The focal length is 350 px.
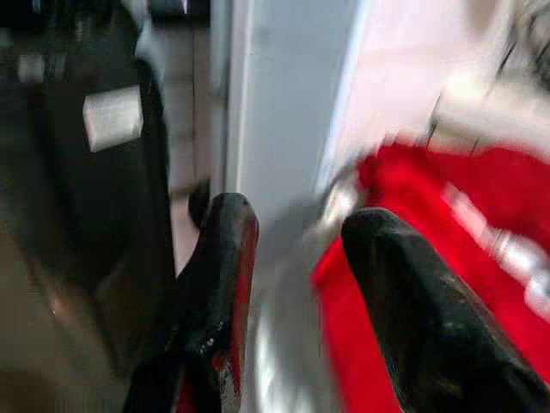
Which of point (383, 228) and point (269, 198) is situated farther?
point (269, 198)

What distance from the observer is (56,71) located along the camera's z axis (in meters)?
0.34

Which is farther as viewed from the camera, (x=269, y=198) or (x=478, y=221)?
(x=269, y=198)

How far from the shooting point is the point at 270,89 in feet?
1.22

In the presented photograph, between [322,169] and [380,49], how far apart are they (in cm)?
12.6

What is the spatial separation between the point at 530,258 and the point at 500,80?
1.468 feet

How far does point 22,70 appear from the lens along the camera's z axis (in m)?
0.33

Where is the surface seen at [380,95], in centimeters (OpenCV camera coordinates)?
(11.4, -11.2, 36.4)

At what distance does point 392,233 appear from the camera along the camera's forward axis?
7.9 cm

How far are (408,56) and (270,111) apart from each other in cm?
15.6

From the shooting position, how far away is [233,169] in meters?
0.46

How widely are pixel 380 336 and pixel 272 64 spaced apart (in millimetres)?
329

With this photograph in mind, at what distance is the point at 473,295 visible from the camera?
0.207 feet

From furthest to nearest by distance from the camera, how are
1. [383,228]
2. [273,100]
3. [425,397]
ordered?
1. [273,100]
2. [383,228]
3. [425,397]

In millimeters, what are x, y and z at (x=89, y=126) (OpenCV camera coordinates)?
(-201, -84, 385)

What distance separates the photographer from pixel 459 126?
45.5 cm

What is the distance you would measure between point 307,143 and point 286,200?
0.260ft

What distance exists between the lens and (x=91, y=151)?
1.309 feet

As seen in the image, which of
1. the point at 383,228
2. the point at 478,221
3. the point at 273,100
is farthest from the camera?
the point at 273,100

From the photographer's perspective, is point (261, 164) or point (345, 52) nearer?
point (345, 52)

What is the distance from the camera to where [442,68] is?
16.91 inches

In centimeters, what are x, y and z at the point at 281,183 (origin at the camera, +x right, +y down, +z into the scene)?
(1.1, -2.2, 40.5)

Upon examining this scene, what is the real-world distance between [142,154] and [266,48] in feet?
0.69
